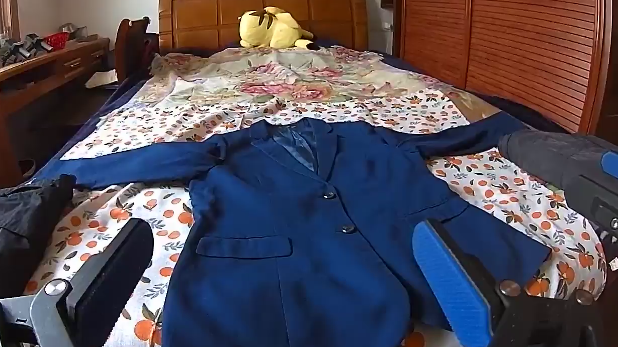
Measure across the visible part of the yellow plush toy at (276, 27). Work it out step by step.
True span ≈ 36.4 cm
Endpoints: (239, 27), (300, 27)
Span in pixels = 300 − 239 = 61 px
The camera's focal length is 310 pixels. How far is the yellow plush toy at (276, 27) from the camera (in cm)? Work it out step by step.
Distance from the camera = focal length × true span ÷ span in pixels = 310 × 36.4 ÷ 61 = 185.0 cm
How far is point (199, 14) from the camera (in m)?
1.871
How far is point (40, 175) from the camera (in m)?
0.575
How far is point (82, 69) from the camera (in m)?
1.543
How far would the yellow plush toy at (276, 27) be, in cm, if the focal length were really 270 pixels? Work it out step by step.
Distance from the camera = focal length × true span ÷ span in pixels = 270 × 36.4 ÷ 61 = 161.1 cm
